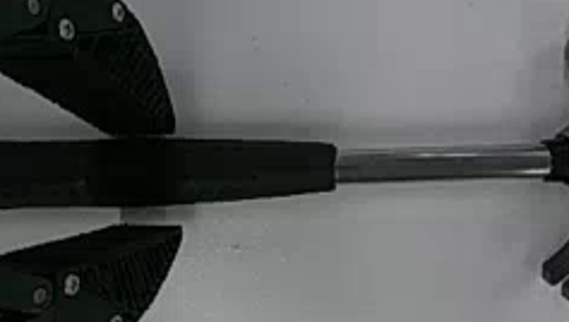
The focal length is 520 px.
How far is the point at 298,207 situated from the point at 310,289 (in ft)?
0.11

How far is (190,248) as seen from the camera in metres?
0.20

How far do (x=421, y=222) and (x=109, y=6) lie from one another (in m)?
0.13

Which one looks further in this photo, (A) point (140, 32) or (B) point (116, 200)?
(B) point (116, 200)

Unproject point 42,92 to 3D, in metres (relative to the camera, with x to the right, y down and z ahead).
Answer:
(-0.068, -0.020, 0.158)

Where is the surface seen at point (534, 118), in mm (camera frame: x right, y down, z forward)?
(97, -16, 191)

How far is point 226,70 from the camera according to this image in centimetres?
19.2

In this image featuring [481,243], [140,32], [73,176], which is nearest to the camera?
[140,32]

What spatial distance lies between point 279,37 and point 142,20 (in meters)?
0.05

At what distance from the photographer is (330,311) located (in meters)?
0.21

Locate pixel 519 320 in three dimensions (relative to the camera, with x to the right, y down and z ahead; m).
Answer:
(0.099, 0.067, 0.207)

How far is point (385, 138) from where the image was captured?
0.19 m

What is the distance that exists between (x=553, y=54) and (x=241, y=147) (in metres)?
0.12

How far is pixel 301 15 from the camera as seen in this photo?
18.7 centimetres

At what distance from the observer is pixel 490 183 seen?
0.20m

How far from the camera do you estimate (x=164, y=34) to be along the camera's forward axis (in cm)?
19.0

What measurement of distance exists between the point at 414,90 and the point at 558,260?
0.295ft

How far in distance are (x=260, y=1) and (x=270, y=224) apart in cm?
8.2

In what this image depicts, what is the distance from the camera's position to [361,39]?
0.616 ft

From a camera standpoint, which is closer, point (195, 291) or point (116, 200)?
point (116, 200)

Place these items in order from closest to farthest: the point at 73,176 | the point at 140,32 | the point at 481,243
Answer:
the point at 140,32 → the point at 73,176 → the point at 481,243

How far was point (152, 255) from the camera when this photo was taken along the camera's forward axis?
15.8 centimetres

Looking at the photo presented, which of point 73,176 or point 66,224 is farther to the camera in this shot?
point 66,224
